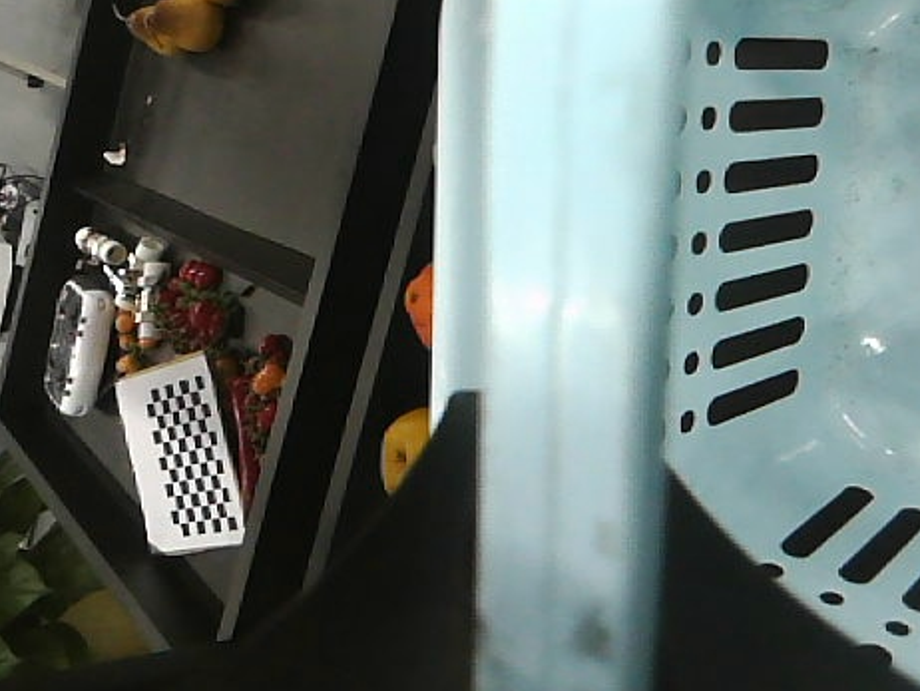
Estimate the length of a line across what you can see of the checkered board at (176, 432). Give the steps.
Actual size ≈ 21.1 cm
Edge pixels: (161, 363), (202, 549)
Size in pixels = sqrt((202 - 161)^2 + (549 - 363)^2) = 190 px
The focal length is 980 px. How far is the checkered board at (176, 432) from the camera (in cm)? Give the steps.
Depth = focal length * actual size / size in pixels = 980 * 21.1 / 190 = 108.8 cm
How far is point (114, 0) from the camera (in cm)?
136.7
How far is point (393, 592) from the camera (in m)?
0.076
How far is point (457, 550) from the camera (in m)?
0.080
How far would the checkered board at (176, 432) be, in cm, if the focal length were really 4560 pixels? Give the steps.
Depth = focal length * actual size / size in pixels = 4560 * 21.1 / 190 = 506.4 cm
